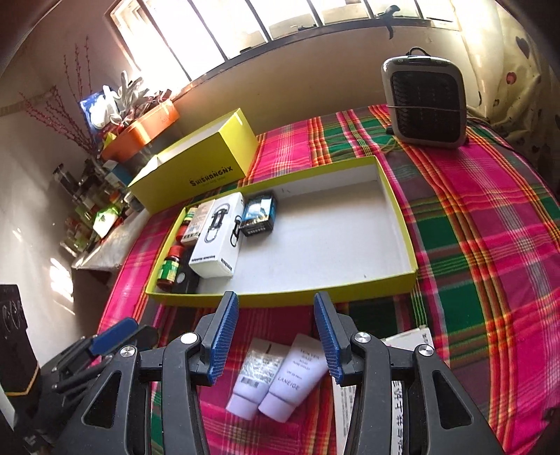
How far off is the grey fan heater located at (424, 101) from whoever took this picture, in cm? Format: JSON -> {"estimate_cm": 18.5}
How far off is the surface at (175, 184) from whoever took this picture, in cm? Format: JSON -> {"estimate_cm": 37.8}
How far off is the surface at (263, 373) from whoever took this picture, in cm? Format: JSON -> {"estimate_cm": 13.9}
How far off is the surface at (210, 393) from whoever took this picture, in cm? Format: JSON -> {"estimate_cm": 15.2}
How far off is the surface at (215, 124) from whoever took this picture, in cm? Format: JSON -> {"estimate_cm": 41.1}
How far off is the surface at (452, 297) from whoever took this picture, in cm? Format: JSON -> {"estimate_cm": 12.4}
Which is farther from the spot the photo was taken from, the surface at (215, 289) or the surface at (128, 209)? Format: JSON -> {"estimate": "surface at (128, 209)"}
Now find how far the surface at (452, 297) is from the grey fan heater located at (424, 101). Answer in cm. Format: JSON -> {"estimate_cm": 23.5}
